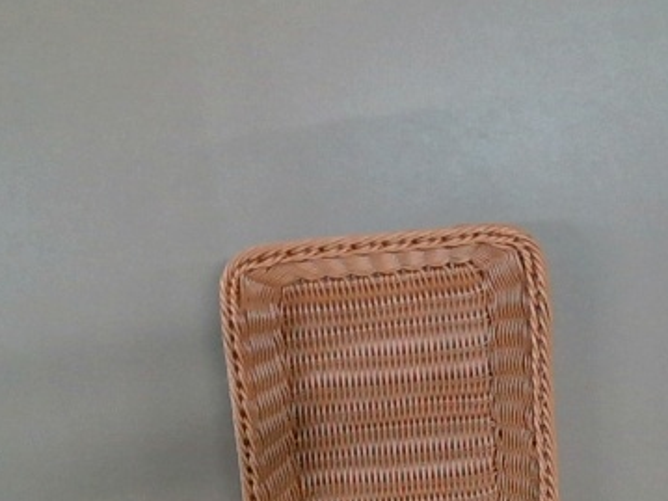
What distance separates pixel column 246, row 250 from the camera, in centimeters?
54.7 centimeters
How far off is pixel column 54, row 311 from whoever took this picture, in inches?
24.2 inches
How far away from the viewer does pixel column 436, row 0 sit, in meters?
0.577 meters
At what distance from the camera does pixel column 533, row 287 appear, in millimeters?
524 millimeters
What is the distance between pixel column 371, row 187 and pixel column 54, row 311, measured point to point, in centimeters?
28.4 centimeters
